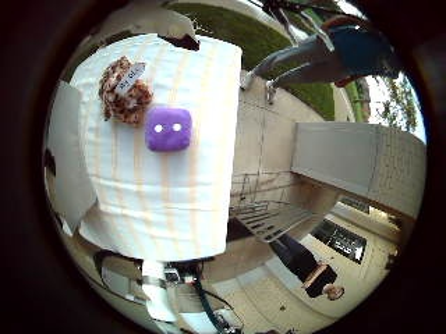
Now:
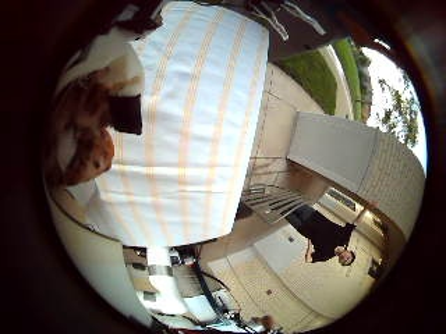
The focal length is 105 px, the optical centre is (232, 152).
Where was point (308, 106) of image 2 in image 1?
[307, 115]
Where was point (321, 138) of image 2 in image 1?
[323, 146]
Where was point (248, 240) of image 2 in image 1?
[259, 259]
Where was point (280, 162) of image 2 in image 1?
[285, 176]
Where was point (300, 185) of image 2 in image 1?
[309, 198]
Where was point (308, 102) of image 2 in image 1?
[306, 111]
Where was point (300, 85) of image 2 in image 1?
[296, 97]
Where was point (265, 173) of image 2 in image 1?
[270, 189]
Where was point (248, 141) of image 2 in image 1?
[227, 158]
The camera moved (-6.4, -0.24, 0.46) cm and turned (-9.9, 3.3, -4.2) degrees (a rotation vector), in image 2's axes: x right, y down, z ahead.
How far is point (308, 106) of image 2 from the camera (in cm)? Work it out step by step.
In image 1: (307, 115)
Lens distortion: too large to triangulate
Depth: about 154.2 cm
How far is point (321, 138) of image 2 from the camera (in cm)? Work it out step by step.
In image 1: (323, 146)
Lens distortion: too large to triangulate
Depth: about 114.3 cm
